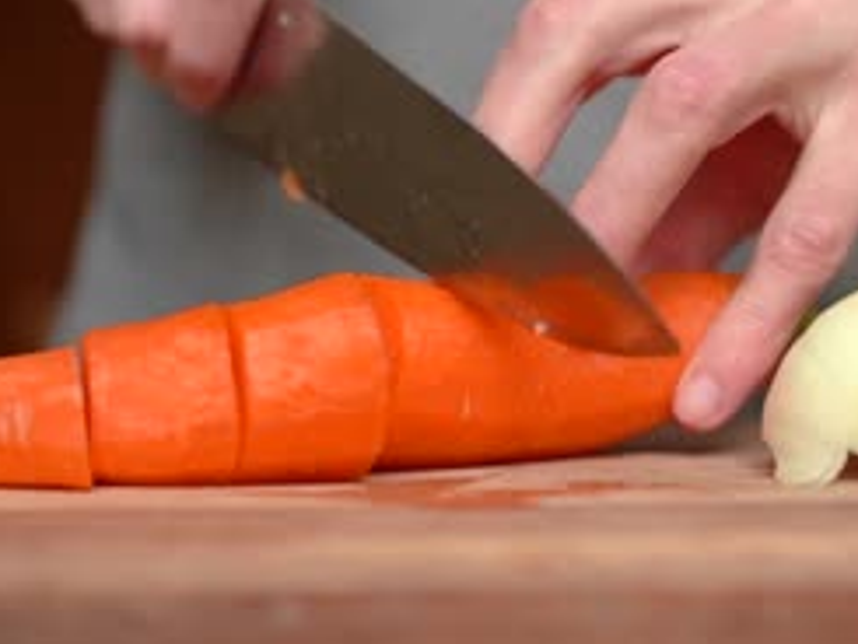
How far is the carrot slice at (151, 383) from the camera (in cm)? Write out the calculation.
Opposite edges: (175, 313), (175, 484)
Actual span ≈ 2.9 cm
Span in pixels = 484 - 313 = 171 px
Focal length ≈ 3330 px
Distance = focal length × actual span / span in pixels = 3330 × 2.9 / 171 = 56.5 cm
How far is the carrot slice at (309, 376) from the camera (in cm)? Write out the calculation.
Opposite edges: (317, 279), (317, 480)
Actual span ≈ 3.5 cm
Span in pixels = 480 - 279 = 201 px
Distance = focal length × actual span / span in pixels = 3330 × 3.5 / 201 = 58.0 cm
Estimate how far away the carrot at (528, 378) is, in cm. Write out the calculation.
Opposite edges: (375, 291), (732, 287)
Actual span ≈ 6.4 cm
Span in pixels = √((732 - 375)² + (291 - 287)²) = 357 px
Distance = focal length × actual span / span in pixels = 3330 × 6.4 / 357 = 59.7 cm
